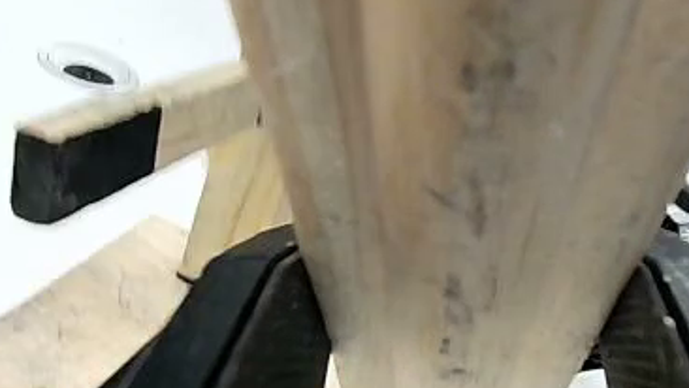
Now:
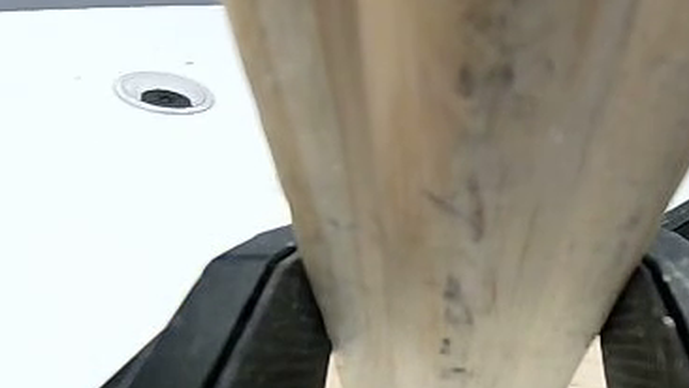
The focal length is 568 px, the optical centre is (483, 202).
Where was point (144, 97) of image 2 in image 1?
[66, 69]
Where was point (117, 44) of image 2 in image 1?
[51, 10]
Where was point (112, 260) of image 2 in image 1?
[2, 223]
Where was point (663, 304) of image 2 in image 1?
on the gripper
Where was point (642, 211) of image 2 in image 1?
on the gripper
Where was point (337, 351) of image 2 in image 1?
on the gripper
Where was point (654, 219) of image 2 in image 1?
on the gripper
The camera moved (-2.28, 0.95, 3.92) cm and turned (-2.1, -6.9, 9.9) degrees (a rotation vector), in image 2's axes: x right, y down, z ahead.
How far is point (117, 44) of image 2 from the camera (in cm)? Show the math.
Same point in image 1: (51, 10)
Lens distortion: small
Without the rotation = (51, 10) rotated by (2.1, 6.9, -9.9) degrees = (121, 70)
Shift in y = 70 - 44 = 26 px
Pixels from centre = 70 - 202 = -132 px
Depth = (focal length * move down - pixels from centre * move ahead) / shift = (568 * 0.95 - (-132) * 3.92) / 26 = (539.6 - (-517.44)) / 26 = 1057.04 / 26 = 40.7 cm
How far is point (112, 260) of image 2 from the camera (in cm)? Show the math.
Same point in image 1: (2, 223)
Lens distortion: small
Without the rotation = (2, 223) rotated by (2.1, 6.9, -9.9) degrees = (118, 271)
Shift in y = 271 - 260 = 11 px
Pixels from centre = 271 - 202 = 69 px
Depth = (focal length * move down - pixels from centre * move ahead) / shift = (568 * 0.95 - 69 * 3.92) / 11 = (539.6 - 270.48) / 11 = 269.12 / 11 = 24.5 cm
